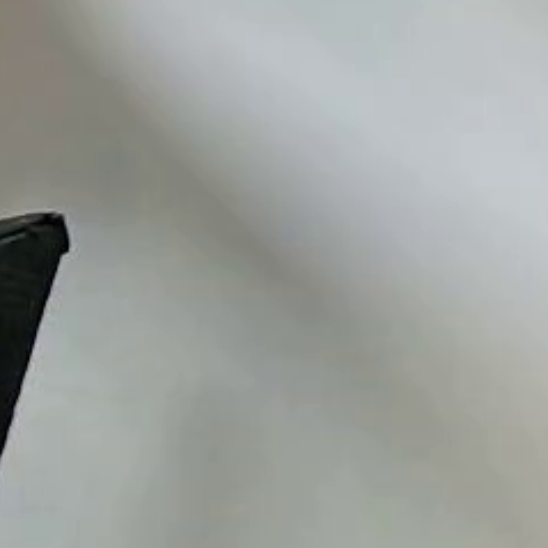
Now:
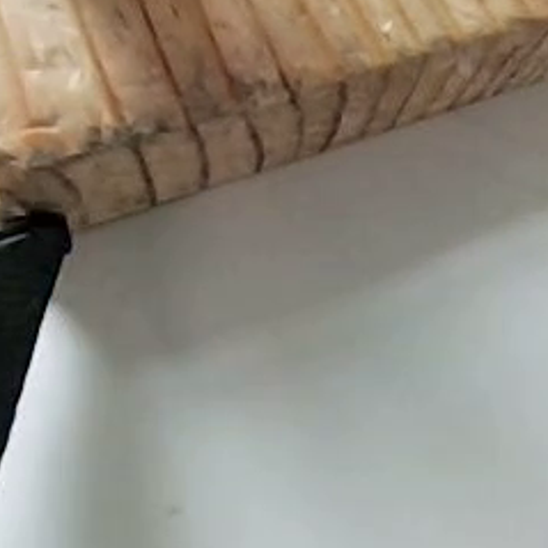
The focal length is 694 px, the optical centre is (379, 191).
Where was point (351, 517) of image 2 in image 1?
out of view
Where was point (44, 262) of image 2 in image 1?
on the gripper
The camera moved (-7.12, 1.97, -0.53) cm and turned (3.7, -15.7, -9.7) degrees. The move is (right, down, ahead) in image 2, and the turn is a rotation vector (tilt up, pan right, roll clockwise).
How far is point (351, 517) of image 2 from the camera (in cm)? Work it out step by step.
Match in image 1: out of view, so can't triangulate
Depth ≈ 9.9 cm
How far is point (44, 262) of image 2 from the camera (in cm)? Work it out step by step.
Match in image 1: it moves with the camera, so can't triangulate
Depth ≈ 8.7 cm
